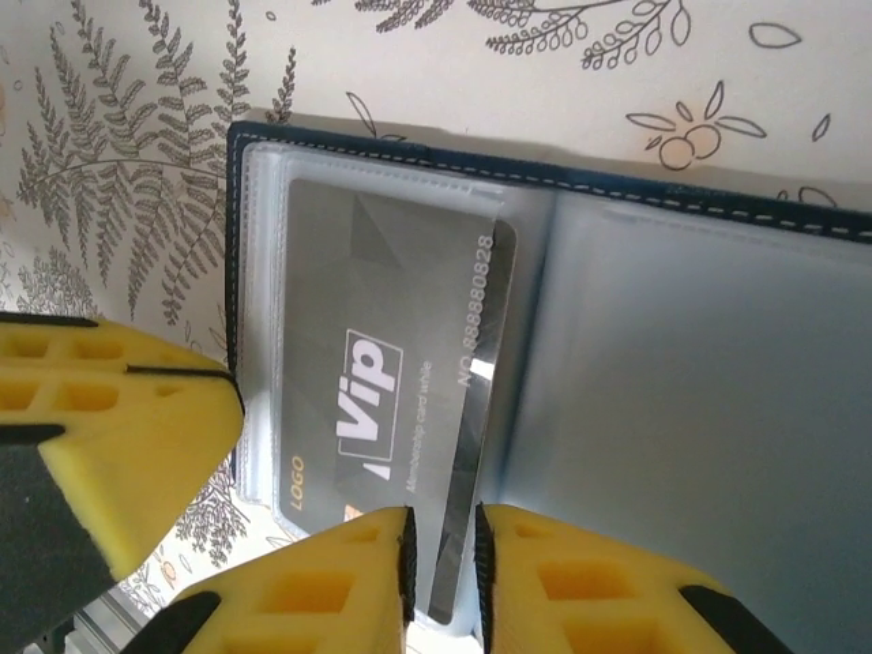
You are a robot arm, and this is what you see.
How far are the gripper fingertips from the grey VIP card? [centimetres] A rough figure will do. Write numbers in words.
three centimetres

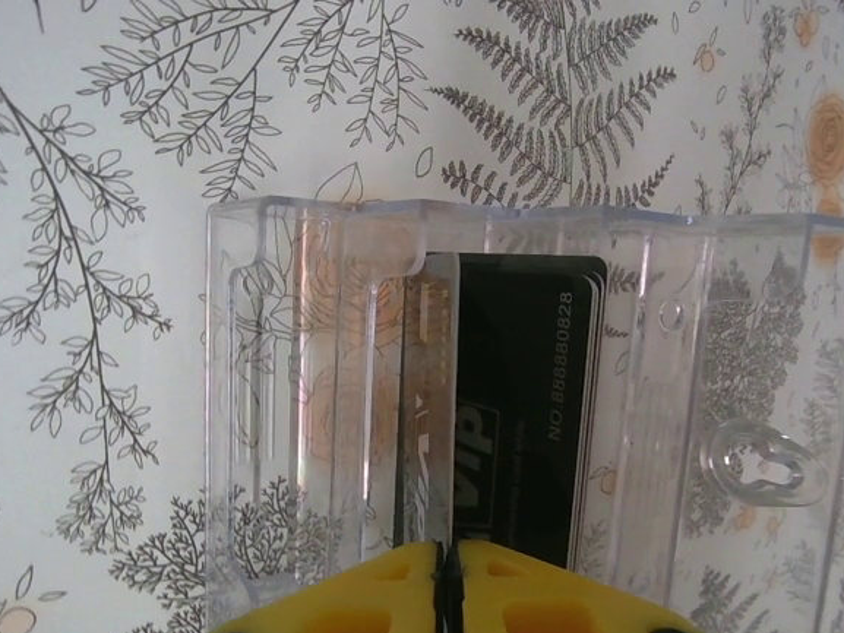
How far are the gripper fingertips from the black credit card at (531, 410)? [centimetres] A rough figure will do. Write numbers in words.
three centimetres

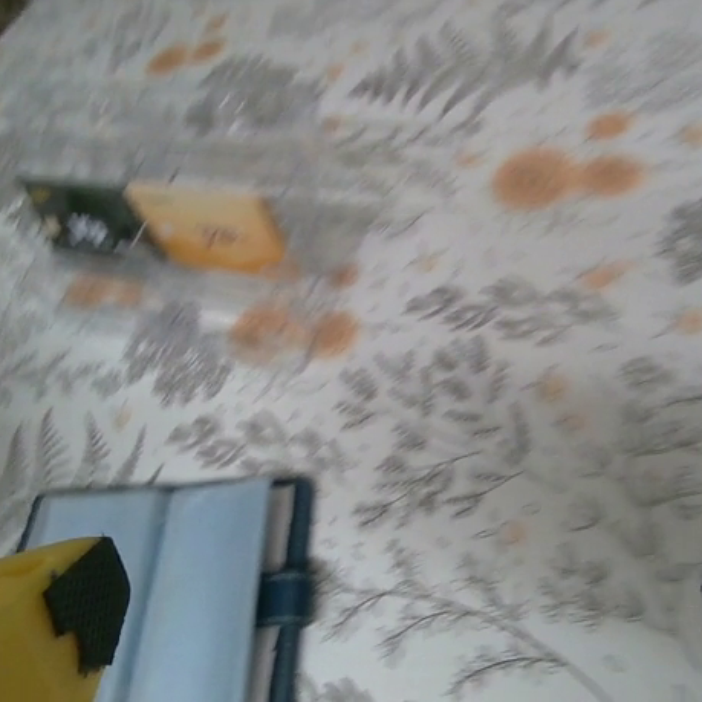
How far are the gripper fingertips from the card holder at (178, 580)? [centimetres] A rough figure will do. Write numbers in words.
twenty-one centimetres

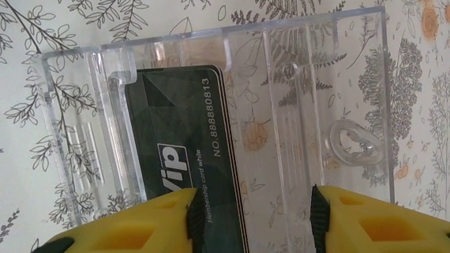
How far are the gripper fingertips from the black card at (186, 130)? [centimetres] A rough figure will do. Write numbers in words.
three centimetres

